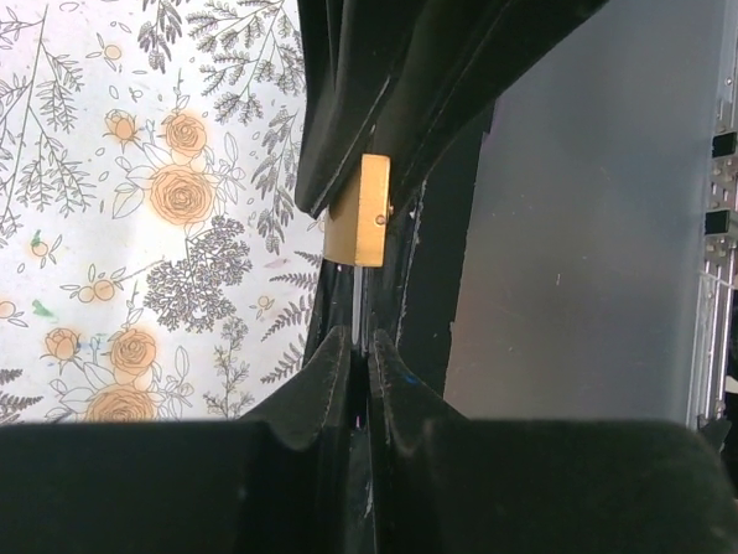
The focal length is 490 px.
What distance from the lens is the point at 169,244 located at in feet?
1.042

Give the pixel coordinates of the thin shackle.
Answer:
[354, 301]

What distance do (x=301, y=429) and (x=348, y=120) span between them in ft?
0.206

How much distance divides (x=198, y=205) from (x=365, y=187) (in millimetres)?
244

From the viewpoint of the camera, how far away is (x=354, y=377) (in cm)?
12.2

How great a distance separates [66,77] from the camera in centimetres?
29.2

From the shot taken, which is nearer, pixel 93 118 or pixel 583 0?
pixel 583 0

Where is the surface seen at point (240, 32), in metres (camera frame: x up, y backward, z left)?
(0.175, -0.345, 0.092)

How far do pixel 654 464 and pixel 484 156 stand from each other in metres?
0.447

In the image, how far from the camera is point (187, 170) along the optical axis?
32.5cm

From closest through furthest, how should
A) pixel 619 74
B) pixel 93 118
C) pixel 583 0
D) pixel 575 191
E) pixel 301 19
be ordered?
pixel 583 0
pixel 301 19
pixel 93 118
pixel 575 191
pixel 619 74

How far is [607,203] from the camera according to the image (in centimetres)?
53.6

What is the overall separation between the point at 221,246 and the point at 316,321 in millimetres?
89

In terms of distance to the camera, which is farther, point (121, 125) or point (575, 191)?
point (575, 191)

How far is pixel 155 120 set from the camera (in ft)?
1.036

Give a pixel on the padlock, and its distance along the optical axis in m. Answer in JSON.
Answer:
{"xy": [358, 213], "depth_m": 0.113}

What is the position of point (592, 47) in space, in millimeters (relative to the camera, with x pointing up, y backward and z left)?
(252, -533, -246)

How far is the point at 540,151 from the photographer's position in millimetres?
488

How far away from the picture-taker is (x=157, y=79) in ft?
1.042
